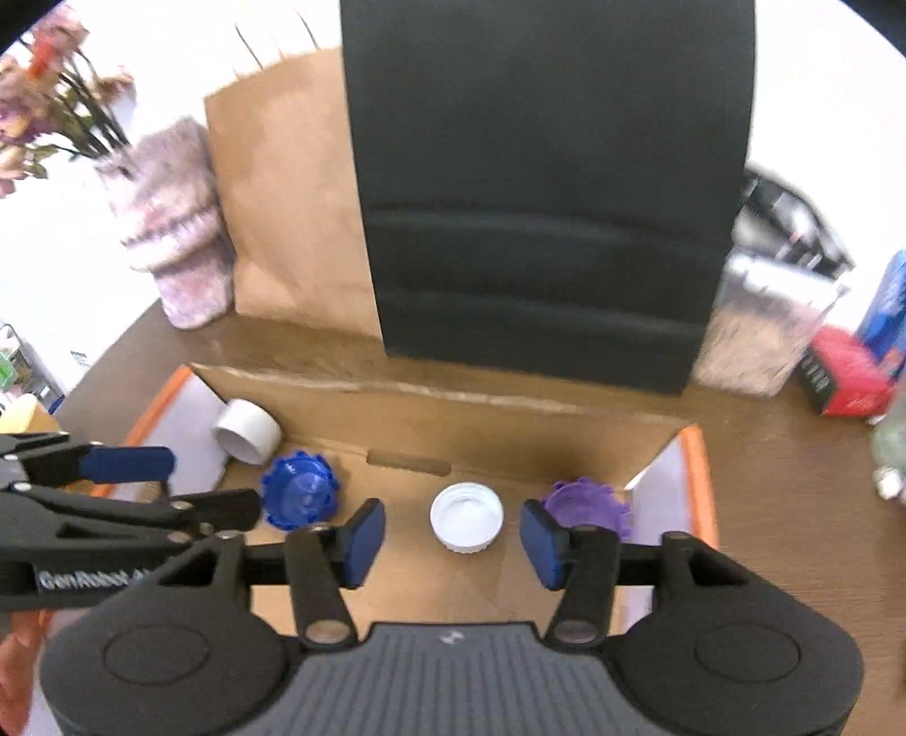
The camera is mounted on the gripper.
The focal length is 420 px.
Q: What distance is the white lid located at (x=467, y=512) from the camera at in inches? Digits only.
A: 9.3
Q: i wonder if the white lid located at (x=467, y=512) is wider than 0.9 in
A: Yes.
Q: What's the distance between the purple lid located at (x=577, y=501) and the white lid located at (x=467, y=512) in inches? Digits only.
A: 2.5
